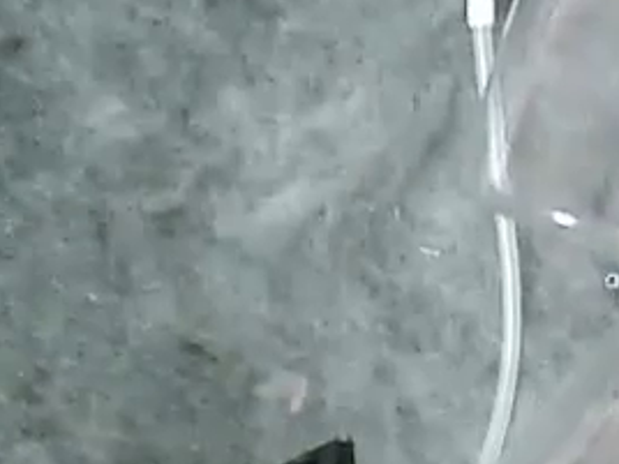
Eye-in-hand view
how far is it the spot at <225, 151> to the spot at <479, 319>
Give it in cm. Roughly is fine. 5 cm
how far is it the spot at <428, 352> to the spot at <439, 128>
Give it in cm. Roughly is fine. 4 cm
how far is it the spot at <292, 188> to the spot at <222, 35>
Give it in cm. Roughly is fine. 3 cm
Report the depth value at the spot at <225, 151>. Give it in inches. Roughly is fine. 7 in
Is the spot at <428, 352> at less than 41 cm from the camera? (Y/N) Y
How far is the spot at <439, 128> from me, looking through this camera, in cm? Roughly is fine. 18 cm
